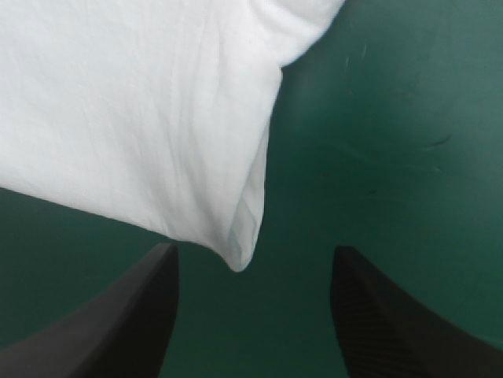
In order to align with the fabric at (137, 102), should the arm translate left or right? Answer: From what I can see, left.
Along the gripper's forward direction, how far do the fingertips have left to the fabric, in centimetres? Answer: That'd be 5.9 centimetres.
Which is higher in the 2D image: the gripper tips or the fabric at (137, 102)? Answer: In the 2D image, the fabric at (137, 102) appears higher than the gripper tips.
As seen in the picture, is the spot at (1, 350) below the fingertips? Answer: Yes.
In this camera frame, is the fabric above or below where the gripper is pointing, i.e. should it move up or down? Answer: Move up in the image.
